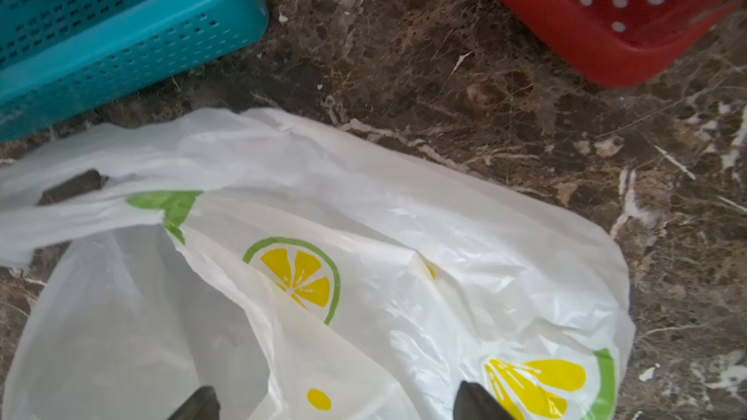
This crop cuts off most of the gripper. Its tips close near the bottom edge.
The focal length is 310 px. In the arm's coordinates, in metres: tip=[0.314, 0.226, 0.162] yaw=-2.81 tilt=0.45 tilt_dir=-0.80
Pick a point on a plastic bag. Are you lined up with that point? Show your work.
Plastic bag: at (326, 281)
Spot straight below the gripper: (378, 282)
Error right in the image ≈ -0.032 m
Error up in the image ≈ 0.010 m
Image right, in the arm's axes = (cos(yaw), sin(yaw)) = (cos(-2.81), sin(-2.81)) = (-0.946, -0.326)
Image up, in the arm's axes = (-sin(yaw), cos(yaw)) = (0.326, -0.946)
Move = error right · image right + error up · image up = -0.032 · (-0.946, -0.326) + 0.010 · (0.326, -0.946) = (0.034, 0.001) m
Target = tip + move = (0.314, 0.226) + (0.034, 0.001) = (0.348, 0.227) m
Distance to move = √(0.034² + 0.001²) = 0.034 m
Lined up (within 0.02 m)? 0.034 ≥ 0.02, so no
